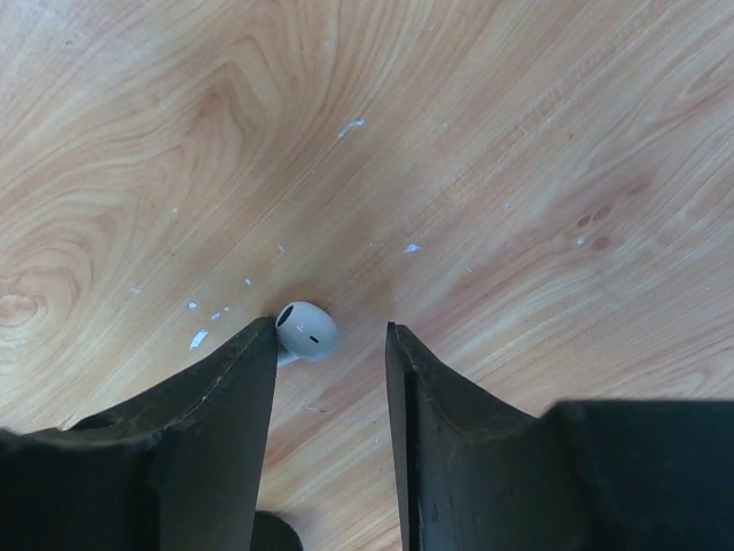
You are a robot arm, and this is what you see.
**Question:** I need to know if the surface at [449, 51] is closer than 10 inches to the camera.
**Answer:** Yes

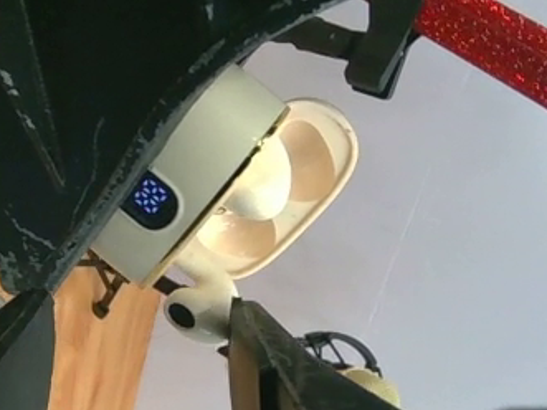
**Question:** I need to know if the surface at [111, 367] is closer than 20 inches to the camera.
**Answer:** No

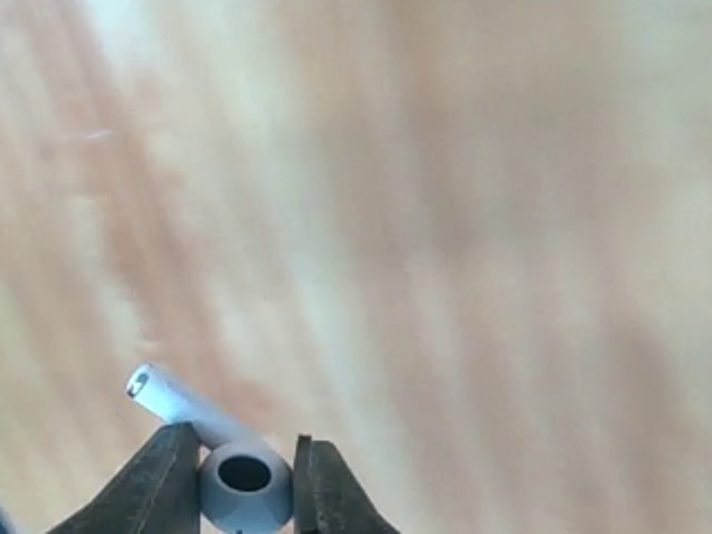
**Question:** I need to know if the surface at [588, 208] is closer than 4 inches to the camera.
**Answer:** No

